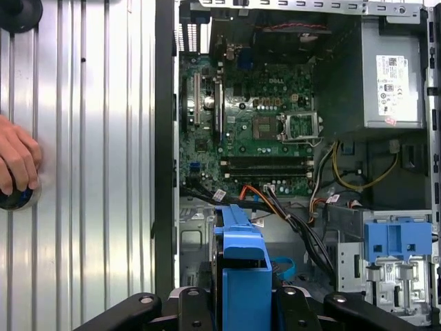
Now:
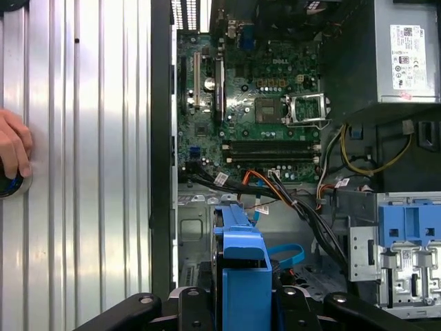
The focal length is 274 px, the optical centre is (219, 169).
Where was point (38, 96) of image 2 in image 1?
[47, 112]
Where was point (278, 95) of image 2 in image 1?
[273, 113]
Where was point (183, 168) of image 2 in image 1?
[184, 183]
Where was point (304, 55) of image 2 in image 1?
[298, 75]
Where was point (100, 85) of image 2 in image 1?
[105, 102]
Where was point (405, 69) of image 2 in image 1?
[390, 97]
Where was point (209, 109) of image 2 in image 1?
[209, 127]
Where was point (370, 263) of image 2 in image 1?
[356, 276]
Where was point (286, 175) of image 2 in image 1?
[281, 189]
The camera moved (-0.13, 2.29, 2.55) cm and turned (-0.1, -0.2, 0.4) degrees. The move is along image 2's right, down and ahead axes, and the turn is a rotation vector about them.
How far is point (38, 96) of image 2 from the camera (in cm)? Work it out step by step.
Match in image 1: (47, 112)
Lens distortion: small
Corrected for the turn = (47, 112) rotated by (0.1, 0.2, -0.4) degrees = (48, 113)
Parallax in y = 113 - 96 = 17 px
Pixels from centre = 113 - 169 = -56 px
Depth = (focal length * move down - pixels from centre * move ahead) / parallax = (274 * 2.29 - (-56) * 2.55) / 17 = (627.46 - (-142.8)) / 17 = 770.26 / 17 = 45.3 cm
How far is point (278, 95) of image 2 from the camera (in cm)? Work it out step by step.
Match in image 1: (273, 113)
Lens distortion: small
Corrected for the turn = (273, 113) rotated by (0.1, 0.2, -0.4) degrees = (274, 112)
Parallax in y = 112 - 95 = 17 px
Pixels from centre = 112 - 169 = -57 px
Depth = (focal length * move down - pixels from centre * move ahead) / parallax = (274 * 2.29 - (-57) * 2.55) / 17 = (627.46 - (-145.35)) / 17 = 772.81 / 17 = 45.5 cm
